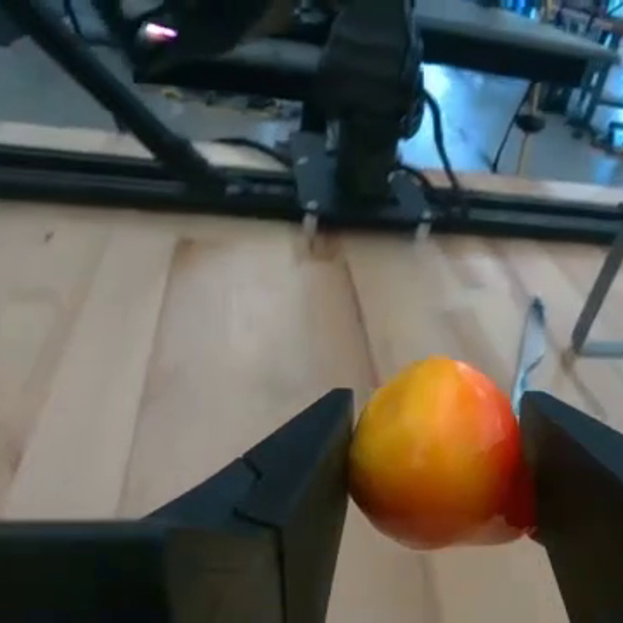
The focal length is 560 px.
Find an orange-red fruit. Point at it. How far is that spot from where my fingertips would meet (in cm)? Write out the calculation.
Where the fingertips would meet: at (450, 410), depth: about 10.9 cm
Orange-red fruit: at (440, 478), depth: about 8.1 cm
Ahead = object depth - fingertip depth = 8.1 - 10.9 = -2.8 cm
Right of the fingertips: about -0.4 cm
Down from the fingertips: about 0.5 cm
Straight-line distance = sqrt(ahead^2 + right^2 + down^2) = sqrt((-2.8)^2 + (-0.4)^2 + 0.5^2) = 2.9 cm
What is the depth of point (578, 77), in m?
0.904
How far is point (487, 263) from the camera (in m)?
0.516
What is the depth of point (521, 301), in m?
0.471
